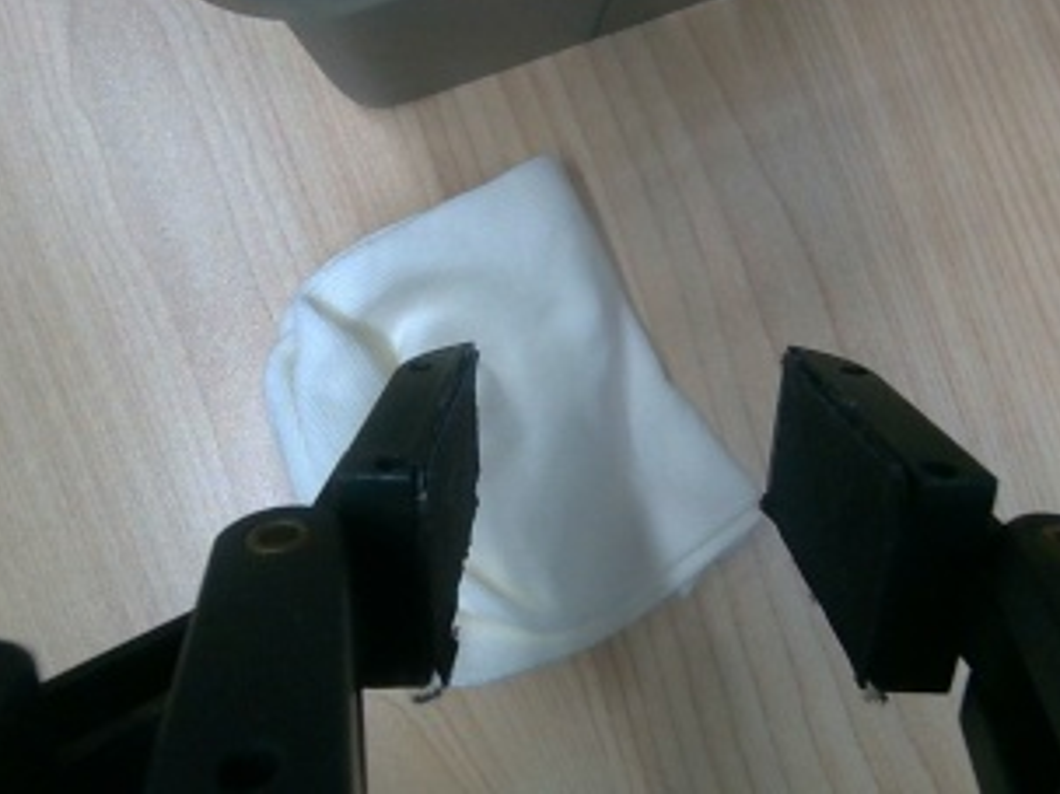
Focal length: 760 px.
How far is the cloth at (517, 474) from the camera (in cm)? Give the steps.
Actual size ≈ 9.6 cm
Opposite edges: (371, 235), (614, 632)
Size in the image = √((614 - 371)² + (632 - 235)²) = 465 px
Distance = focal length · actual size / size in the image = 760 · 9.6 / 465 = 15.7 cm
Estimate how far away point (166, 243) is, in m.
0.162
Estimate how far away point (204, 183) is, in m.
0.163
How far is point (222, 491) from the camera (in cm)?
16.4
